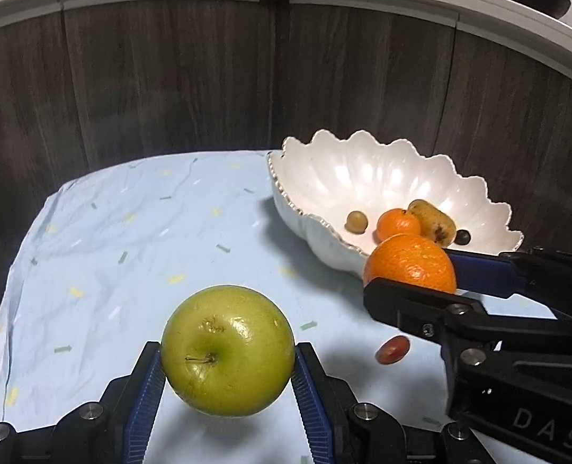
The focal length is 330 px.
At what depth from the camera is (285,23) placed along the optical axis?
0.600 m

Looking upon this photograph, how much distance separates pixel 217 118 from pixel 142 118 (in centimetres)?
17.3

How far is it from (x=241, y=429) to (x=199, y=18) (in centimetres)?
61.2

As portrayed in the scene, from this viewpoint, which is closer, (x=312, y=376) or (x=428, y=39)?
(x=312, y=376)

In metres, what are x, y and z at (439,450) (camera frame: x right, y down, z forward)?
(0.042, 0.052, 0.062)

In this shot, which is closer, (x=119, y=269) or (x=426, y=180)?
(x=119, y=269)

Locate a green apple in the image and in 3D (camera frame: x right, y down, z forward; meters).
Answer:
[228, 349], at (-0.017, 0.036, 0.093)

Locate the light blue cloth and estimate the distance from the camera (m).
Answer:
[126,252], 0.285 m

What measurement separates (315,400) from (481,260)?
4.14 inches

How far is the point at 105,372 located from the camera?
0.183 m

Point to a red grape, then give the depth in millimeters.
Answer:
(392,349), 222 millimeters

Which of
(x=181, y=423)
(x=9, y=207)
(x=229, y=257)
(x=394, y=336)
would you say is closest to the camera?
(x=181, y=423)

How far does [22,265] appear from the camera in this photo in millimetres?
240

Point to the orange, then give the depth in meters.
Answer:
(410, 262), 0.133 meters

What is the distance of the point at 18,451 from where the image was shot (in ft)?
0.148

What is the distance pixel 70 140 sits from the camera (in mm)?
411

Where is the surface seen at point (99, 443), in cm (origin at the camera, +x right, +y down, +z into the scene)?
(-4.2, 5.0, 5.5)

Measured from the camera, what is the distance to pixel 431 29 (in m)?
0.427

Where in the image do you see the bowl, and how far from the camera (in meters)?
(364,172), 0.431 meters

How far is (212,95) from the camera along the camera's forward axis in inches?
23.25

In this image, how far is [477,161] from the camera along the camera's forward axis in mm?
480
